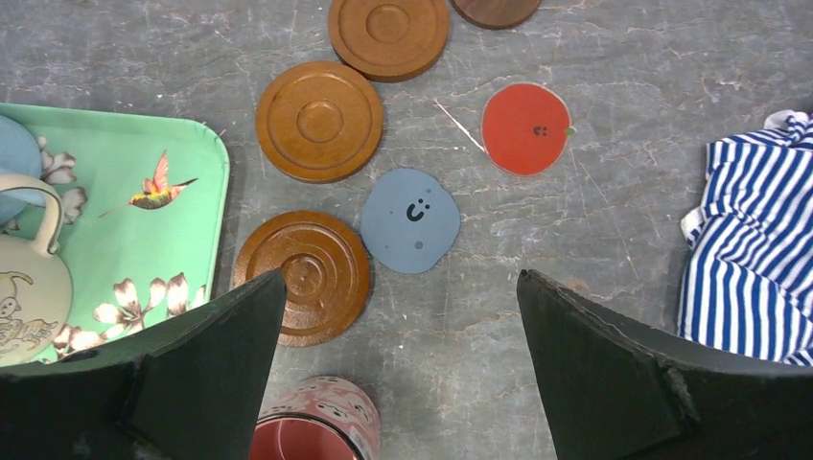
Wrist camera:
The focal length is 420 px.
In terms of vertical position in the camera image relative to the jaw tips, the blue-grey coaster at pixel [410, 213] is further up.
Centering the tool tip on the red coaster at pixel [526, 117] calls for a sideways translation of 11 cm right.
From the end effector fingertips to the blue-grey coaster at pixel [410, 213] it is 20 cm.
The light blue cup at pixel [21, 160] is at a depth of 33 cm.
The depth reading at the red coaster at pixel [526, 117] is 37 cm.
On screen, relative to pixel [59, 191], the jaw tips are lower.
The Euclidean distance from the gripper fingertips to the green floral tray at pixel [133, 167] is 31 cm.
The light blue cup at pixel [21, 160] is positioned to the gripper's left.
